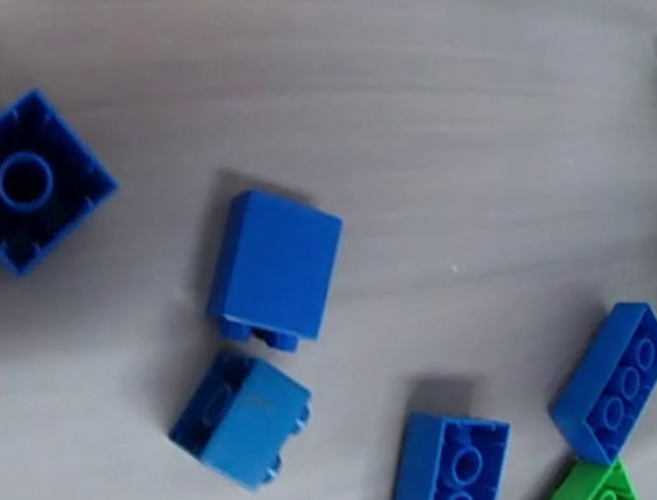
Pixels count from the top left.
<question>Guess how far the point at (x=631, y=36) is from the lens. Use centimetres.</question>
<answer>Around 32.7 centimetres.</answer>
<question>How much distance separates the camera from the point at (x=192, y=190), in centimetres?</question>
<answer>Depth: 20.5 centimetres.</answer>
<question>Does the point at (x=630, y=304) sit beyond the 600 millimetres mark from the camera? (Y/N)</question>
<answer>N</answer>
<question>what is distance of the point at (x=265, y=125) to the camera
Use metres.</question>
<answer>Depth: 0.219 metres.</answer>
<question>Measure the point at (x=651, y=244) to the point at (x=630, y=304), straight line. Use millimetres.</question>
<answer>Somewhere around 52 millimetres.</answer>
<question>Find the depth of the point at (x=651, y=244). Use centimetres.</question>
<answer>Estimated at 31.8 centimetres.</answer>
